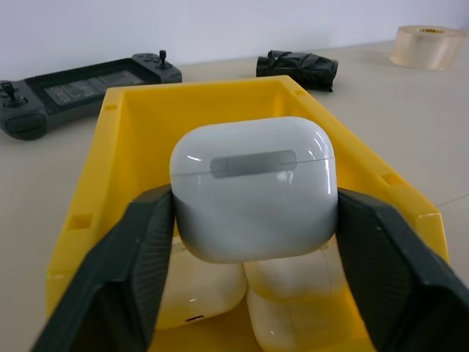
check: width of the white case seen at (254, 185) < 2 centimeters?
no

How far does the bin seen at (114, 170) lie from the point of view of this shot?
12.9 centimeters

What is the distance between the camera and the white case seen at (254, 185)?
8.9 centimeters

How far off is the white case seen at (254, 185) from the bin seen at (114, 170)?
7.2 centimeters

